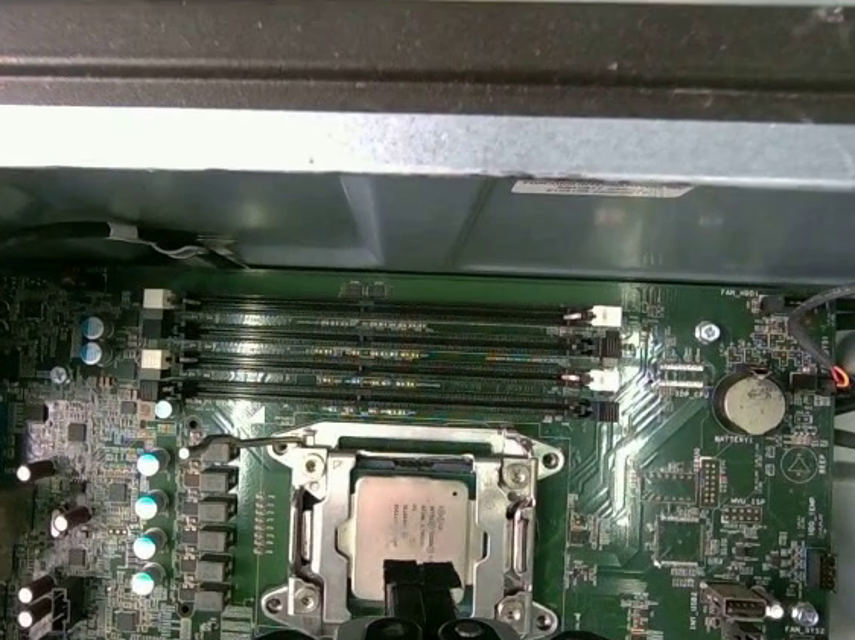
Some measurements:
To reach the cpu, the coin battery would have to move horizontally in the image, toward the left.
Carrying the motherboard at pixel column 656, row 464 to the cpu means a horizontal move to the left in the frame.
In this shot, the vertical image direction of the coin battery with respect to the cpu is up.
